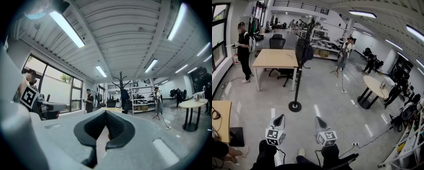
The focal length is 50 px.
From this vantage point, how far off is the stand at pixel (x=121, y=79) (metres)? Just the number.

0.99

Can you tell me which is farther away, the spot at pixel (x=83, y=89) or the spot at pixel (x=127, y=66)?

spot at pixel (x=83, y=89)

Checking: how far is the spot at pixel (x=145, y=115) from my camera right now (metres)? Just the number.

2.25

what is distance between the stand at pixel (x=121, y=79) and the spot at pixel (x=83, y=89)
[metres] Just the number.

3.25

